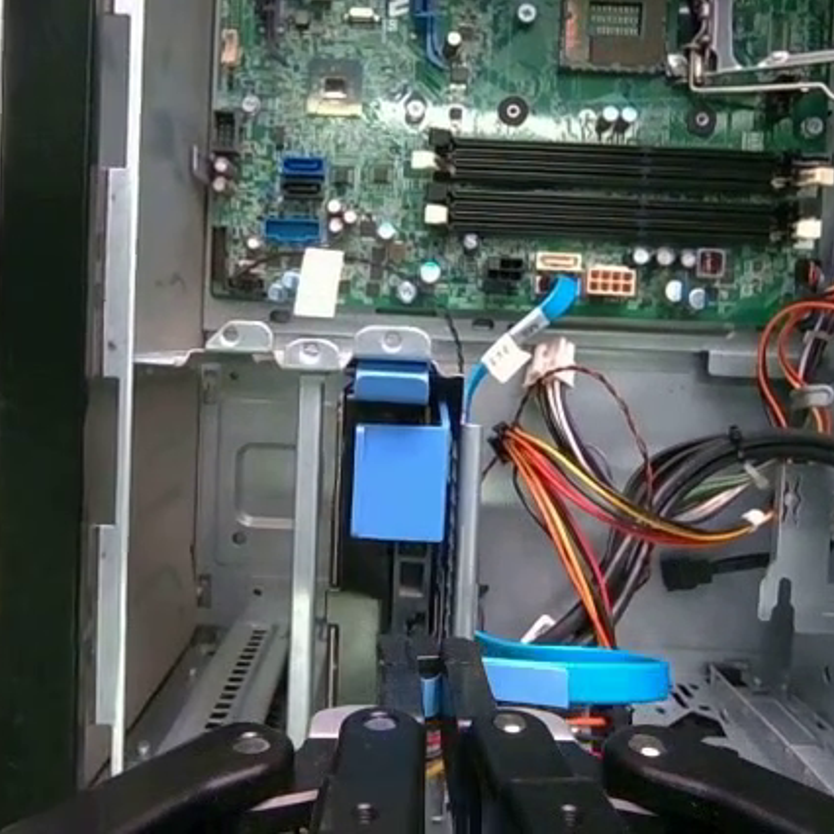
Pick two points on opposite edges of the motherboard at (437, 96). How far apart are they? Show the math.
Actual span ≈ 24.4 cm
Edge pixels: (215, 87), (826, 112)
Span in the image = √((826 - 215)² + (112 - 87)²) = 612 px
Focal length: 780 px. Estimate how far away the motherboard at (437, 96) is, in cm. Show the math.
Depth = focal length · actual span / span in the image = 780 · 24.4 / 612 = 31.1 cm
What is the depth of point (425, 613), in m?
0.181
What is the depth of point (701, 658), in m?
0.332
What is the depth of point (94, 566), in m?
0.167
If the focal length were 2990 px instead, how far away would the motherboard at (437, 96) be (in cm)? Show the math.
Depth = focal length · actual span / span in the image = 2990 · 24.4 / 612 = 119.2 cm
